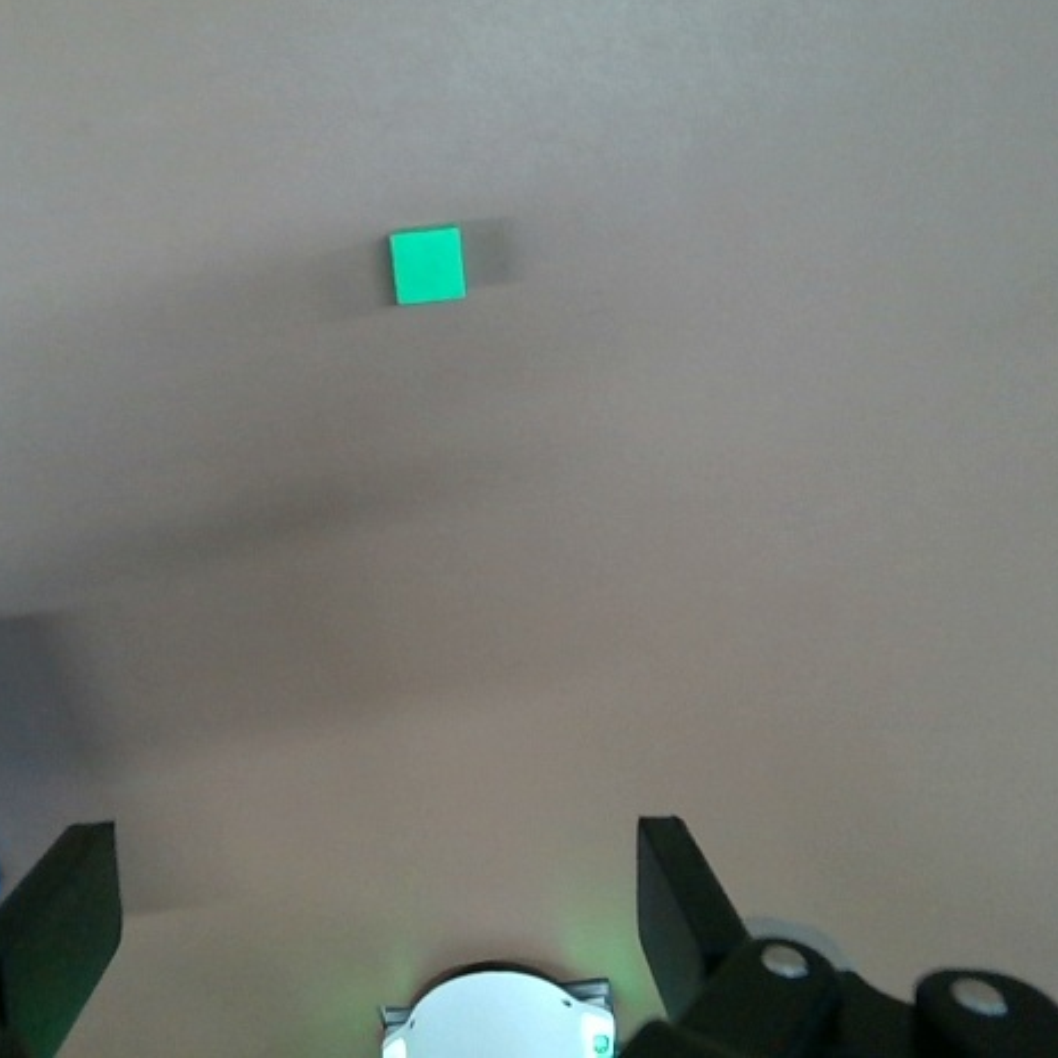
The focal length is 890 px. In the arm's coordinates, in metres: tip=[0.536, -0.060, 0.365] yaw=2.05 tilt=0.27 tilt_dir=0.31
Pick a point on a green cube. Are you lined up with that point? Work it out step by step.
Green cube: pixel (427, 265)
Spot straight below the gripper: (439, 375)
Gap right in the picture ≈ -0.004 m
Gap up in the picture ≈ 0.065 m
Picture right, in the arm's axes = (cos(yaw), sin(yaw)) = (cos(2.05), sin(2.05)) = (-0.461, 0.887)
Picture up, in the arm's axes = (-sin(yaw), cos(yaw)) = (-0.887, -0.461)
Move = gap right * picture right + gap up * picture up = -0.004 * (-0.461, 0.887) + 0.065 * (-0.887, -0.461) = (-0.056, -0.034) m
Goal = tip + move = (0.536, -0.060) + (-0.056, -0.034) = (0.480, -0.094) m
Distance to move = sqrt((-0.056)^2 + (-0.034)^2) = 0.066 m
Lined up (within 0.02 m)? 0.066 >= 0.02, so no
